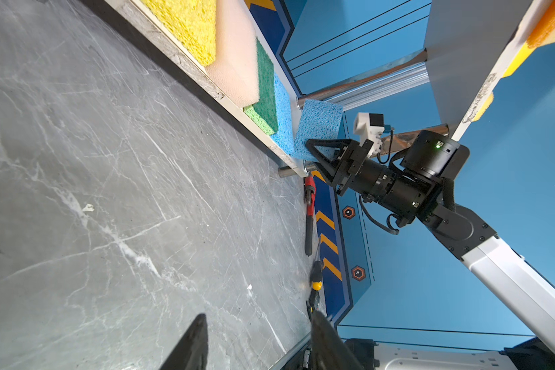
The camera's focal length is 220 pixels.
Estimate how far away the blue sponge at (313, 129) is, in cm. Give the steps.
True size ≈ 7.4 cm
Edge pixels: (298, 126), (337, 136)
Size in pixels = √((337 - 298)² + (136 - 126)²) = 40 px
Distance = focal length · true size / size in pixels = 220 · 7.4 / 40 = 40.7 cm
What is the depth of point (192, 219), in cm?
26.2
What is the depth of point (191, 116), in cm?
29.0
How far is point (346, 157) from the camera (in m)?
0.383
